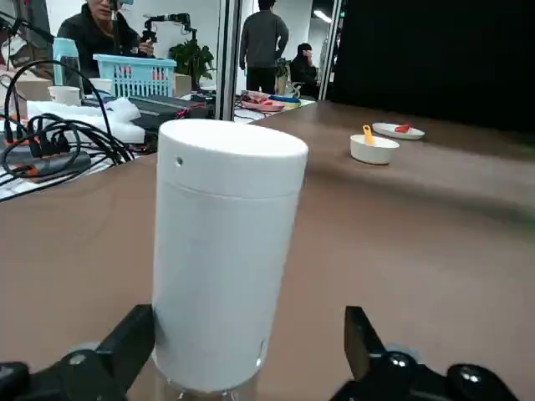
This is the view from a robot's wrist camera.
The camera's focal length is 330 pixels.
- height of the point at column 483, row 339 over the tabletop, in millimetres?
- It's 0 millimetres up.
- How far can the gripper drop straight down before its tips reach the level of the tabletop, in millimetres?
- The drop is 97 millimetres.
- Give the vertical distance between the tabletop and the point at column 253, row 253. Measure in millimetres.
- Its height is 140 millimetres.
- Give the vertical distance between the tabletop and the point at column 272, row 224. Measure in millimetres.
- Its height is 151 millimetres.
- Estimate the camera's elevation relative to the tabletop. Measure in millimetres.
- The camera is at 209 millimetres.
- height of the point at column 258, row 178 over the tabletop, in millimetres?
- Its height is 170 millimetres.
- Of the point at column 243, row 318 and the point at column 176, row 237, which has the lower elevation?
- The point at column 243, row 318 is lower.
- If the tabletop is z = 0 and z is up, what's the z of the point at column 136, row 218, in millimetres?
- It's 0 millimetres up.
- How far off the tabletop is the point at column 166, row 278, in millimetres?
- It's 123 millimetres up.
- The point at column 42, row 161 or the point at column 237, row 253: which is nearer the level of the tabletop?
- The point at column 42, row 161 is lower.
